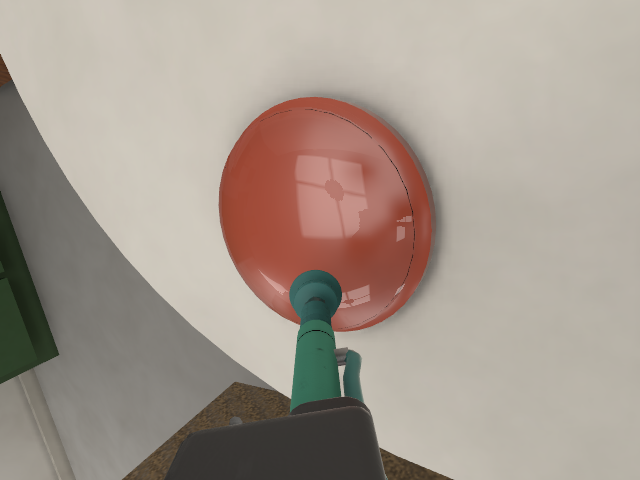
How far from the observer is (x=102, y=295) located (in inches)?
79.59

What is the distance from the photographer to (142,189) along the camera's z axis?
401 mm

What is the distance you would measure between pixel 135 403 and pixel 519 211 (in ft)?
8.23

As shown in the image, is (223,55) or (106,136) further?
(106,136)

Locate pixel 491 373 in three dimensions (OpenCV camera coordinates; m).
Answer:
(0.123, 0.095, 0.262)

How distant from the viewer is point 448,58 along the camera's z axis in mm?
221

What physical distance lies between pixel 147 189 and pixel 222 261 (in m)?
0.12

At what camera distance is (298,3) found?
25.8cm

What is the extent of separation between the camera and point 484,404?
27.2 cm

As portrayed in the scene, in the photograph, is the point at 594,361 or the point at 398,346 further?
the point at 398,346

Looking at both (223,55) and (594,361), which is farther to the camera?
(223,55)

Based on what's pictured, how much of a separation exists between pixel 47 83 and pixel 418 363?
512mm

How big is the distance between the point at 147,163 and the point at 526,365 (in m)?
0.39

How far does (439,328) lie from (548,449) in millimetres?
109

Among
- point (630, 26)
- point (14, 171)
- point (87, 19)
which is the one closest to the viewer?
point (630, 26)

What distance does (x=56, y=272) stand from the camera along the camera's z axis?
2223mm

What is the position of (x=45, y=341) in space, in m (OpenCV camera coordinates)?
(-1.854, 0.686, 2.480)

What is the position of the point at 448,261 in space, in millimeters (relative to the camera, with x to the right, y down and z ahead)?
(89, 15, 256)

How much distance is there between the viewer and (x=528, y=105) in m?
0.21

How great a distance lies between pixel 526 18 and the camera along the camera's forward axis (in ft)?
0.65

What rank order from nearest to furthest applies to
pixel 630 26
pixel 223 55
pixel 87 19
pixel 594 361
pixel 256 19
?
1. pixel 630 26
2. pixel 594 361
3. pixel 256 19
4. pixel 223 55
5. pixel 87 19

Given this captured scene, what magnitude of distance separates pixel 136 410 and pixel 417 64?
2552mm

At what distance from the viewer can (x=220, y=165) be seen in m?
0.34
